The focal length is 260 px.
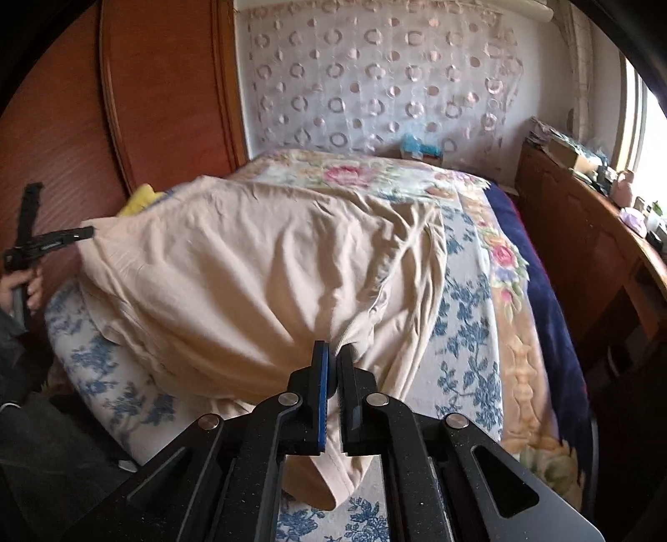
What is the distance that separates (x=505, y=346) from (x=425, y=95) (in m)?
1.839

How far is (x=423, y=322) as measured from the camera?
23.3 cm

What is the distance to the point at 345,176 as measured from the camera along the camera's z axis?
121.9cm

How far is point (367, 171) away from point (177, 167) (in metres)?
0.934

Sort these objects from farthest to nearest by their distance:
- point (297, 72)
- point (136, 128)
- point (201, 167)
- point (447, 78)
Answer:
point (297, 72), point (447, 78), point (201, 167), point (136, 128)

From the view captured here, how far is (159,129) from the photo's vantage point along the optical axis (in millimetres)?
721

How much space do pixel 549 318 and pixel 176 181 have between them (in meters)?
1.470

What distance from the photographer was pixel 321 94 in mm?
1627

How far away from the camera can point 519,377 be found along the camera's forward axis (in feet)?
1.455

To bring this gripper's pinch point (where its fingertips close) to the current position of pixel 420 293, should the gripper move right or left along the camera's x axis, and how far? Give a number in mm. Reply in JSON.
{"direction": "right", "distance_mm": 89}

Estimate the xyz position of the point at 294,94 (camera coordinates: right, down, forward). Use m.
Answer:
(-0.301, -1.531, 1.666)

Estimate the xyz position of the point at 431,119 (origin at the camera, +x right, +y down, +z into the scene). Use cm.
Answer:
(75.7, -126.0, 157.7)

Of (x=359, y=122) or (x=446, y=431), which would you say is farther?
(x=359, y=122)

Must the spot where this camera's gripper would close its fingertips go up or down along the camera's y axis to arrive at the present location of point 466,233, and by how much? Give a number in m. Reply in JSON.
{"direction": "up", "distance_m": 0.117}

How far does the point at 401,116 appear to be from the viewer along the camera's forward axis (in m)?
1.632

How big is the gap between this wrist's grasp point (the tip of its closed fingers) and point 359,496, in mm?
120

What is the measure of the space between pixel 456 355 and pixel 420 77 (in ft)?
6.586

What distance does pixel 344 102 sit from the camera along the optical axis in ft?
5.392

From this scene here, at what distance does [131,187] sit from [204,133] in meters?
0.479

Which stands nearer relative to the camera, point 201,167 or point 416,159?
point 201,167

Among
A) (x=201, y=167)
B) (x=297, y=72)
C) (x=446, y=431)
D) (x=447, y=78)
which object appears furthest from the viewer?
(x=297, y=72)

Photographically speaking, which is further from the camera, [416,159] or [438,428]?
[416,159]

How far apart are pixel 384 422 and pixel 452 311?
0.717ft

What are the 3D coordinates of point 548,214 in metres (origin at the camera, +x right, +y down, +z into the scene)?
(1.374, -0.444, 1.171)

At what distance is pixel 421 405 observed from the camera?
192 mm

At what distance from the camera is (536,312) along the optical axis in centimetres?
57.7

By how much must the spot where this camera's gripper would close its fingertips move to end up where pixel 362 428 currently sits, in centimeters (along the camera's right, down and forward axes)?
(0.9, 1.1, -5.3)
